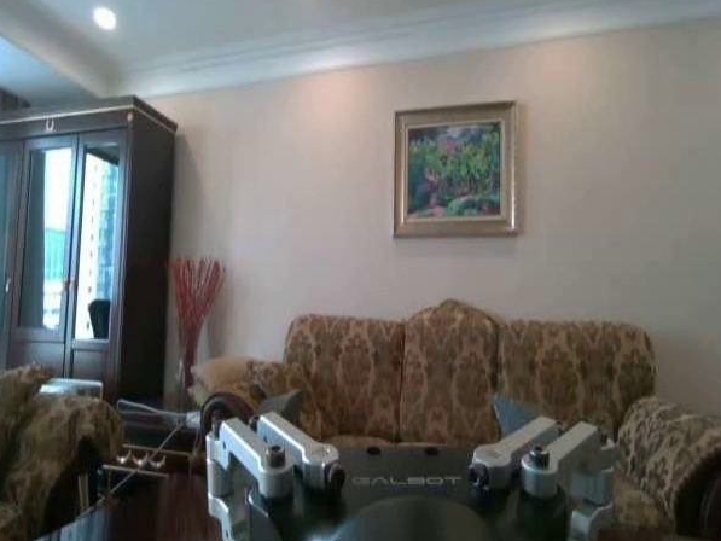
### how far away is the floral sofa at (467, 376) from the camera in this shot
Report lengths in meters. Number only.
2.12

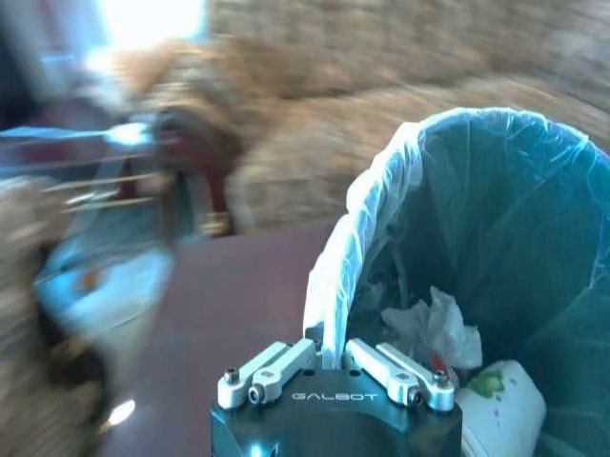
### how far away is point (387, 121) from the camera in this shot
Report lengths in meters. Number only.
1.42

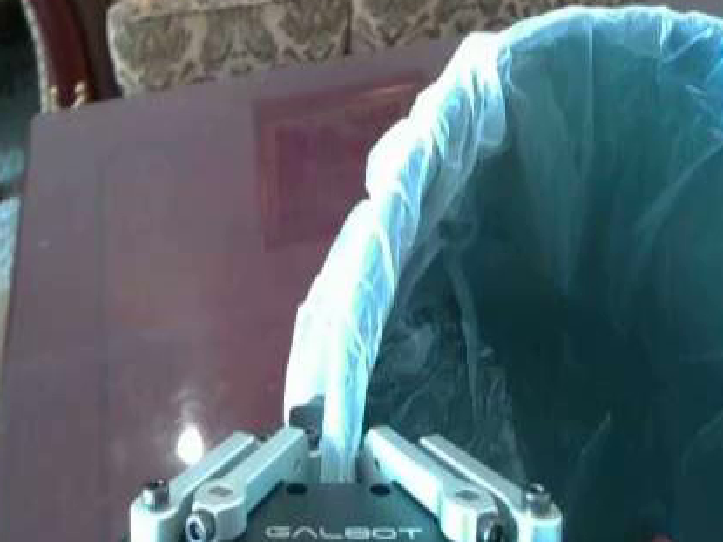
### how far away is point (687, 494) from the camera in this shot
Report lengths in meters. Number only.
0.33

